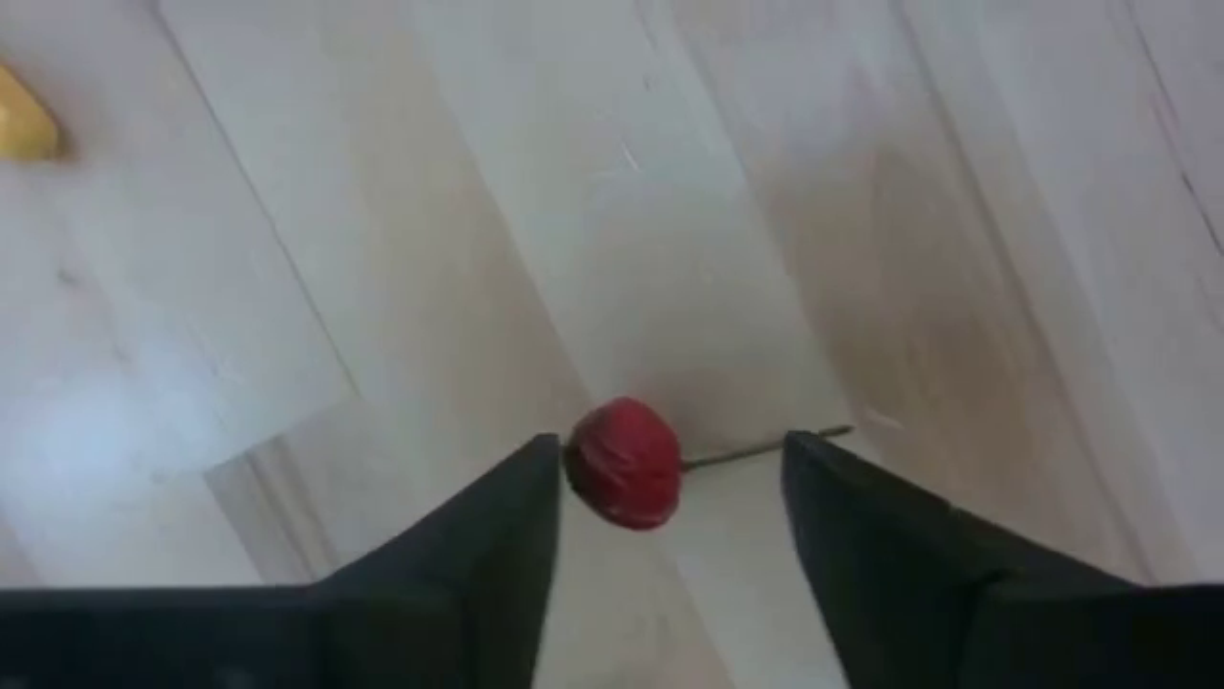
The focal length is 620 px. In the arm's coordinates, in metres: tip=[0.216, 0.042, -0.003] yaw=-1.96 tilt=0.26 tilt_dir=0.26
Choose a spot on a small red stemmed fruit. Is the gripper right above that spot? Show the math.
Small red stemmed fruit: at (624, 462)
Going straight down, the gripper lands at: (674, 453)
Error right in the image ≈ -0.009 m
Error up in the image ≈ 0.000 m
Image right, in the arm's axes = (cos(yaw), sin(yaw)) = (cos(-1.96), sin(-1.96)) = (-0.379, -0.925)
Image up, in the arm's axes = (-sin(yaw), cos(yaw)) = (0.925, -0.379)
Move = error right × image right + error up × image up = -0.009 × (-0.379, -0.925) + 0.000 × (0.925, -0.379) = (0.003, 0.008) m
Target = tip + move = (0.216, 0.042) + (0.003, 0.008) = (0.219, 0.050) m
Distance to move = √(0.003² + 0.008²) = 0.009 m
Lined up (within 0.02 m)? 0.009 < 0.02, so yes
